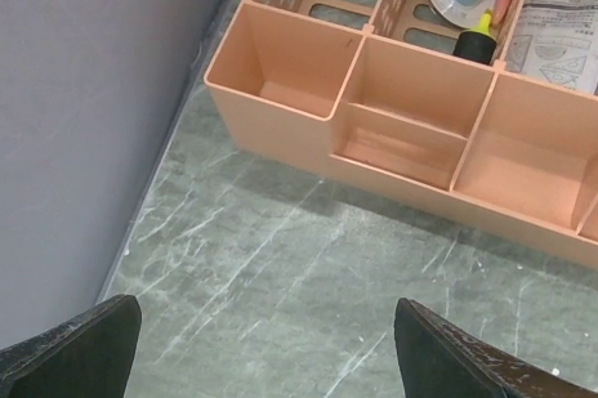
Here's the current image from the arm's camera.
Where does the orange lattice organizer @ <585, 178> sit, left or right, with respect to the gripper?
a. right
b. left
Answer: a
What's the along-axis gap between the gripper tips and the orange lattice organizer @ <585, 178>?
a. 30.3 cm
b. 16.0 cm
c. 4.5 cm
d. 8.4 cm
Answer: b
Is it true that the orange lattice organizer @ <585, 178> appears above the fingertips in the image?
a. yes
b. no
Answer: a
